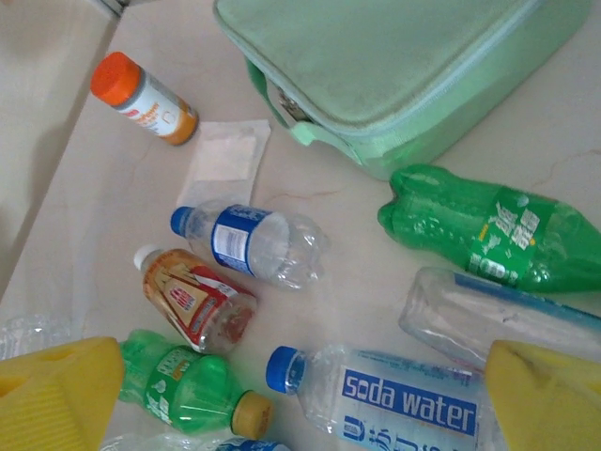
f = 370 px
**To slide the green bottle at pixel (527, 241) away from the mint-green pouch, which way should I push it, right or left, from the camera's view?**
right

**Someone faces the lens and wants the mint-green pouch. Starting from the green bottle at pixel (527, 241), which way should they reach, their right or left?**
right

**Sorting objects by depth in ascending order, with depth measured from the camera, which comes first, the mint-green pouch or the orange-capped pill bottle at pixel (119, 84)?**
the mint-green pouch

